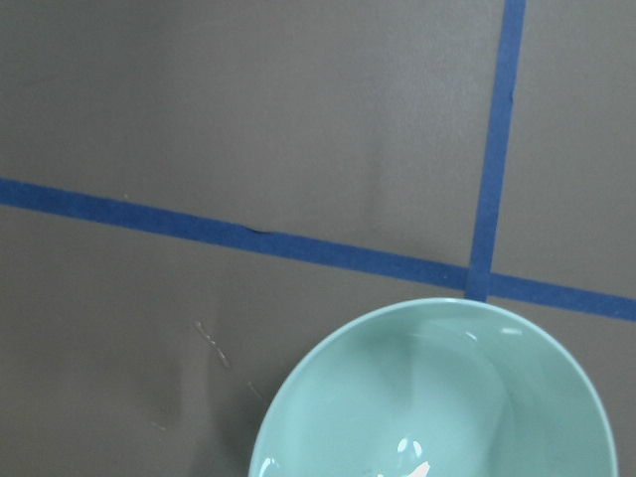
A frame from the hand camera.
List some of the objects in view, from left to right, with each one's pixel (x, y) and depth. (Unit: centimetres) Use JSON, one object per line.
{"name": "blue tape", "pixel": [74, 205], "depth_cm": 17.3}
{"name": "light green bowl", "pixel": [436, 387], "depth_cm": 18.1}
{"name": "blue tape", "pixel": [485, 231], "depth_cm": 18.8}
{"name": "blue tape", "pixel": [502, 285], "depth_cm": 18.8}

